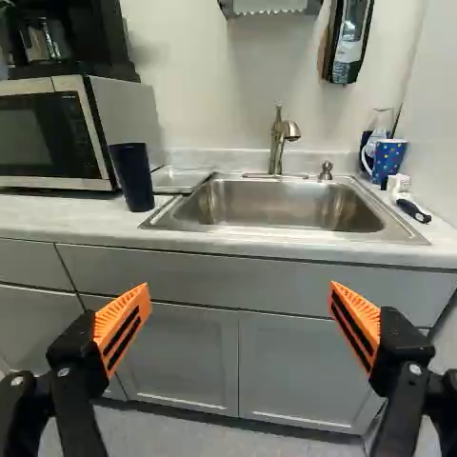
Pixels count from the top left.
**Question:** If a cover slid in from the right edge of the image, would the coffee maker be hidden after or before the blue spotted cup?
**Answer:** After.

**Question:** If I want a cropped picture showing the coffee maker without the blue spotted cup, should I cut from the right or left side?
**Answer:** Right.

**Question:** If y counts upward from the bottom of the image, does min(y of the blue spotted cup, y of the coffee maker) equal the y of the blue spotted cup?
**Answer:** Yes.

